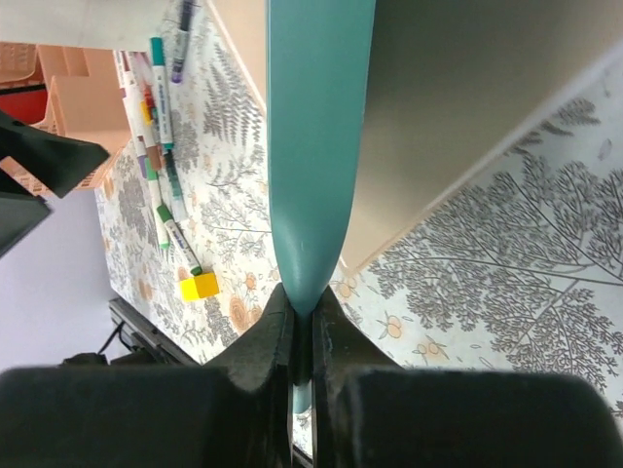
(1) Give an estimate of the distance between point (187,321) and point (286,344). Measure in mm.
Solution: Approximately 519 mm.
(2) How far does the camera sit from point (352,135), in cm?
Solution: Approximately 8.8 cm.
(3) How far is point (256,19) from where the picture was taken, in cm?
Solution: Approximately 32.0 cm.
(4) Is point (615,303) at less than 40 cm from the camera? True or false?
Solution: True.
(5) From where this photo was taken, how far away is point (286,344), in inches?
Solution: Approximately 3.5 in.
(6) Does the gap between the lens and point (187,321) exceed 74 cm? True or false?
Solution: False.
